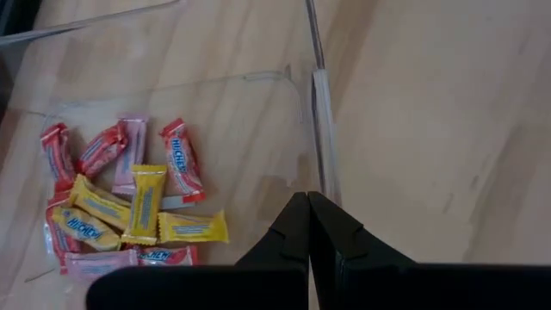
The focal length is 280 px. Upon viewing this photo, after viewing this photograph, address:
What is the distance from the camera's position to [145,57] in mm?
226

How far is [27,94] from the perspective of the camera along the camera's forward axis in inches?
9.65

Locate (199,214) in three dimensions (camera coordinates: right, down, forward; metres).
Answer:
(-0.060, 0.044, 0.215)

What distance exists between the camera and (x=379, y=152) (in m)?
0.19

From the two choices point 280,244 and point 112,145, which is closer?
point 280,244

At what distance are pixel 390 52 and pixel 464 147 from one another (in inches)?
3.21

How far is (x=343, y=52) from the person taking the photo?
19.9 centimetres

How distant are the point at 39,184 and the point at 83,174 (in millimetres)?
54

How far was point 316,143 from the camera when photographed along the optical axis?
200mm

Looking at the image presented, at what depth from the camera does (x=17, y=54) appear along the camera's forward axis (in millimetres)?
246

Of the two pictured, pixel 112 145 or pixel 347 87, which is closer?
pixel 347 87

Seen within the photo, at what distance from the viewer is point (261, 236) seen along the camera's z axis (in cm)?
20.6

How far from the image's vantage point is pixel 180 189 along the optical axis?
21.6 centimetres

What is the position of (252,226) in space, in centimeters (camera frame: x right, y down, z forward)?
(-1.8, 5.1, 20.7)

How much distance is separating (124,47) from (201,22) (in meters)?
0.07

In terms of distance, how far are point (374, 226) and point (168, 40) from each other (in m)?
0.21

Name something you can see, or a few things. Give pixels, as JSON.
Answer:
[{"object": "clear bin", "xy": [320, 129]}]
